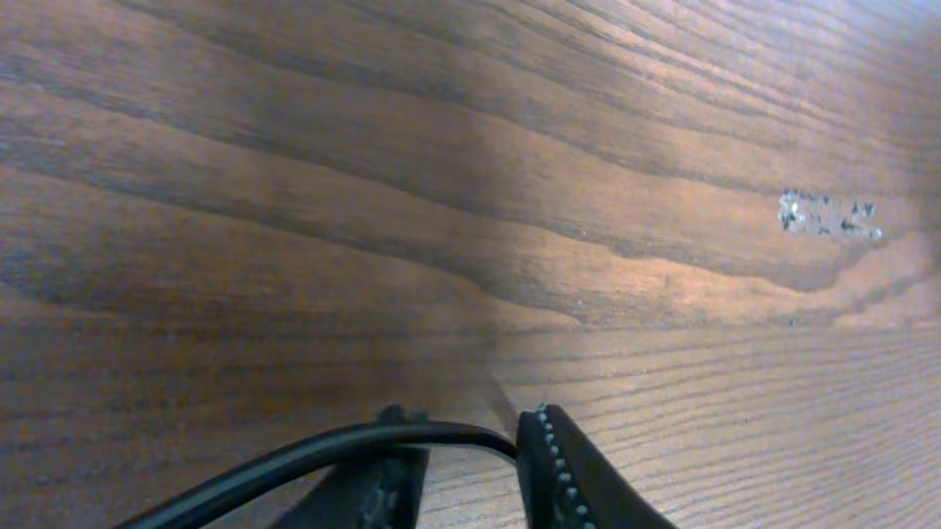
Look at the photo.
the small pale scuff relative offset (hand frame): right 135 millimetres, up 8 millimetres, forward 108 millimetres
